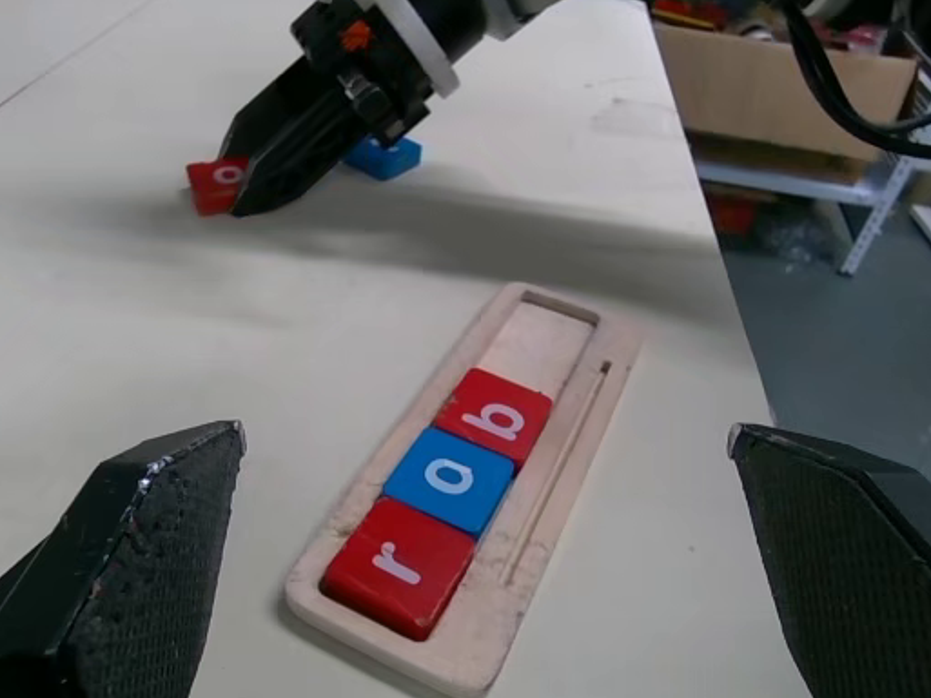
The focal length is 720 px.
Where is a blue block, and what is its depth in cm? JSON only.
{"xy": [452, 479], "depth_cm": 21.4}
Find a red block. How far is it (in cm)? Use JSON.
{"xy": [400, 566], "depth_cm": 19.1}
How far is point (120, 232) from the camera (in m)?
0.309
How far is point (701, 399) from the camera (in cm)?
26.6
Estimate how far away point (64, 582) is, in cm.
6.2
